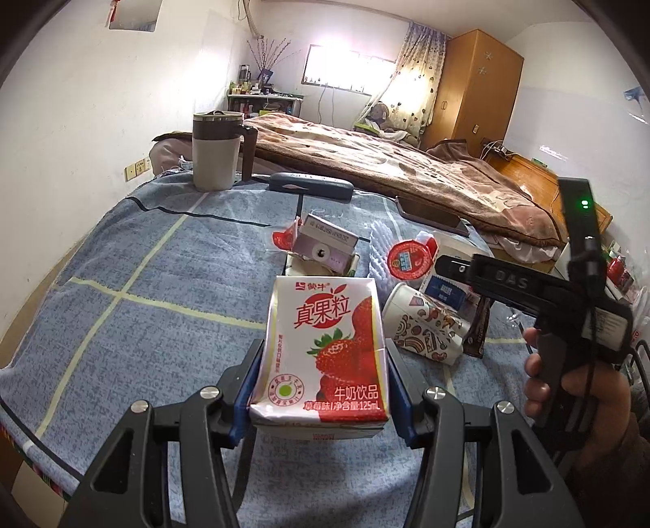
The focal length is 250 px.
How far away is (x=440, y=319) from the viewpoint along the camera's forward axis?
19.1cm

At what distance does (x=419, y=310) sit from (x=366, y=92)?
285.1 cm

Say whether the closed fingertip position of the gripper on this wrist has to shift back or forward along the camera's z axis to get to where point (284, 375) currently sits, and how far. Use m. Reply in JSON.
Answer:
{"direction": "back", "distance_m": 0.041}

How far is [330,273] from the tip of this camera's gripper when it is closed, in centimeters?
9.3

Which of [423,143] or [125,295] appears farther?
[423,143]

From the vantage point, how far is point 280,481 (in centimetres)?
10.9

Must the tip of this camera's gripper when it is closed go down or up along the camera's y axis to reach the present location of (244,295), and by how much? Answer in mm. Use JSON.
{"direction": "up", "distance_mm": 22}

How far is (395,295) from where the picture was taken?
210 mm

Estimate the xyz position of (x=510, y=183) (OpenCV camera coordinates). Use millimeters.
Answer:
(1287, -661, 1247)

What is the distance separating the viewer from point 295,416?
0.077 m

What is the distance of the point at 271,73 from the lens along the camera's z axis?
1998 millimetres

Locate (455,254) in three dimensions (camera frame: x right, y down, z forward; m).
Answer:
(0.124, -0.025, 0.208)

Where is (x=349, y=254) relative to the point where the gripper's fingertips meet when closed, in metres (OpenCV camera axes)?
(0.024, -0.057, 0.083)

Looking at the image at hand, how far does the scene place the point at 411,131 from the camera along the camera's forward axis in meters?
2.290

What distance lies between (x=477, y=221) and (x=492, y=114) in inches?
69.10

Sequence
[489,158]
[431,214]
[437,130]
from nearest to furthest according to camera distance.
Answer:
1. [431,214]
2. [489,158]
3. [437,130]

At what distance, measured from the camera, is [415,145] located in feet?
7.460

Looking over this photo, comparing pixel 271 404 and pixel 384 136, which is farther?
pixel 384 136

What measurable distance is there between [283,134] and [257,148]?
0.593m

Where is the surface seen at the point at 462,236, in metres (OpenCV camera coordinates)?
(0.279, -0.088, 0.433)

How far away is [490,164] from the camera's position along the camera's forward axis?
1670mm

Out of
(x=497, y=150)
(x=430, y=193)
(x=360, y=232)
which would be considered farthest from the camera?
(x=497, y=150)

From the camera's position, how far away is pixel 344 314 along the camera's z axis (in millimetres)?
107

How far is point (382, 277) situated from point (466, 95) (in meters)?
2.324

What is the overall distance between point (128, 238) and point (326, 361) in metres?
0.287

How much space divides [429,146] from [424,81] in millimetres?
803

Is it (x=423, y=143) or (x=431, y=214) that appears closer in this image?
(x=431, y=214)
